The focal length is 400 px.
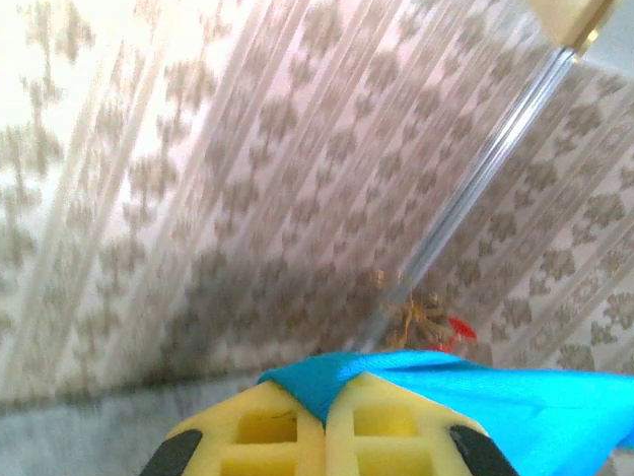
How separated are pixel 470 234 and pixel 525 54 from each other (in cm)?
40.4

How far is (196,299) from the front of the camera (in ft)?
2.319

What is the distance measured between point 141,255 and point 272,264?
248mm

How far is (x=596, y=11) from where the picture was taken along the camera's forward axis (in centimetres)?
204.2

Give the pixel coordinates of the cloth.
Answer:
(517,402)

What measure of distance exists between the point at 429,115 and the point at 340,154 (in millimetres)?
205

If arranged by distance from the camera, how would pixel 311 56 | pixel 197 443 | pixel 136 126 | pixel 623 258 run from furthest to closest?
pixel 623 258, pixel 311 56, pixel 136 126, pixel 197 443

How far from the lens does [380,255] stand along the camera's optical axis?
37.47 inches

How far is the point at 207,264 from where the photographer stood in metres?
0.673

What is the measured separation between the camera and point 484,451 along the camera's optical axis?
5.7 centimetres

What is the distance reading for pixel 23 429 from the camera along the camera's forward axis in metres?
0.590

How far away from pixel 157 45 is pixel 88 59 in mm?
73

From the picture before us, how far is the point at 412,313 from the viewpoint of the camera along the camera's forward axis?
0.878m

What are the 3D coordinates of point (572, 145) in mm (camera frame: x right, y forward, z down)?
(536, 820, -194)

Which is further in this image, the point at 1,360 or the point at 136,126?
the point at 1,360

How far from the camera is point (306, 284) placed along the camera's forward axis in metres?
0.860

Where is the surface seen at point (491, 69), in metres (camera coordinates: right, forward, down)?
(0.342, 0.769, -0.330)

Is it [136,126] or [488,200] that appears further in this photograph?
[488,200]
